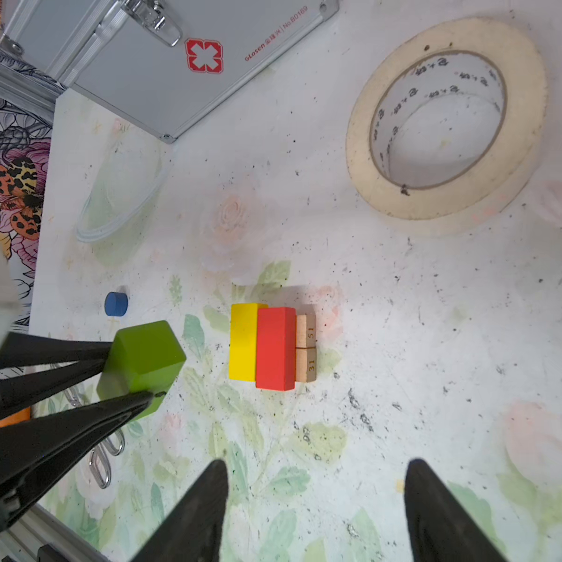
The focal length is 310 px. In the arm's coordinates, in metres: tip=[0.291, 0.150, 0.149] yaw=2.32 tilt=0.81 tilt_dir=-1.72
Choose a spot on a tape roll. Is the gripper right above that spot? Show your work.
Tape roll: at (467, 73)
Going straight down, the gripper lands at: (428, 402)
Offset right in the picture ≈ 0.038 m
Offset up in the picture ≈ 0.195 m
Picture right, in the arm's axes = (cos(yaw), sin(yaw)) = (cos(2.32), sin(2.32)) = (-0.681, 0.732)
Picture up, in the arm's axes = (-sin(yaw), cos(yaw)) = (-0.732, -0.681)
Move = offset right * picture right + offset up * picture up = 0.038 * (-0.681, 0.732) + 0.195 * (-0.732, -0.681) = (-0.169, -0.105) m
Target = tip + move = (0.291, 0.150) + (-0.169, -0.105) = (0.122, 0.045) m
Length of the move = sqrt((-0.169)^2 + (-0.105)^2) = 0.199 m
Lined up (within 0.02 m)? 0.199 >= 0.02, so no
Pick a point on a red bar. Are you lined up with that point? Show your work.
Red bar: at (276, 321)
Going straight down, the gripper lands at: (428, 402)
Offset right in the picture ≈ -0.106 m
Offset up in the picture ≈ 0.053 m
Picture right, in the arm's axes = (cos(yaw), sin(yaw)) = (cos(2.32), sin(2.32)) = (-0.681, 0.732)
Picture up, in the arm's axes = (-sin(yaw), cos(yaw)) = (-0.732, -0.681)
Move = offset right * picture right + offset up * picture up = -0.106 * (-0.681, 0.732) + 0.053 * (-0.732, -0.681) = (0.033, -0.114) m
Target = tip + move = (0.291, 0.150) + (0.033, -0.114) = (0.324, 0.036) m
Length of the move = sqrt(0.033^2 + (-0.114)^2) = 0.119 m
Lined up (within 0.02 m)? 0.119 >= 0.02, so no
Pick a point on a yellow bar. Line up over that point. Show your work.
Yellow bar: at (242, 358)
Going straight down, the gripper lands at: (428, 402)
Offset right in the picture ≈ -0.141 m
Offset up in the picture ≈ 0.026 m
Picture right, in the arm's axes = (cos(yaw), sin(yaw)) = (cos(2.32), sin(2.32)) = (-0.681, 0.732)
Picture up, in the arm's axes = (-sin(yaw), cos(yaw)) = (-0.732, -0.681)
Move = offset right * picture right + offset up * picture up = -0.141 * (-0.681, 0.732) + 0.026 * (-0.732, -0.681) = (0.077, -0.121) m
Target = tip + move = (0.291, 0.150) + (0.077, -0.121) = (0.368, 0.029) m
Length of the move = sqrt(0.077^2 + (-0.121)^2) = 0.143 m
Lined up before the move (within 0.02 m)? 0.143 >= 0.02, so no
